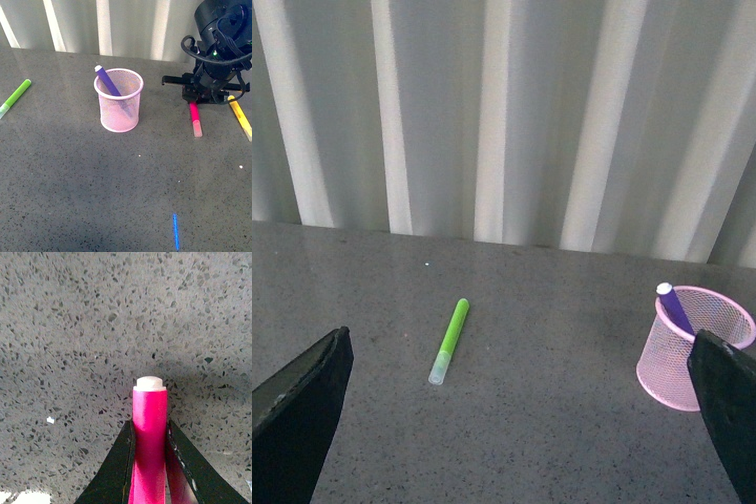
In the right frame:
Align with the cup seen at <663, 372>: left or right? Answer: right
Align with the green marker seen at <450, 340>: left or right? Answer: left
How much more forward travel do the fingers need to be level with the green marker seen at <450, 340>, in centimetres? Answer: 29.1
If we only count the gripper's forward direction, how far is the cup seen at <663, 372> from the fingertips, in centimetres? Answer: 22.6
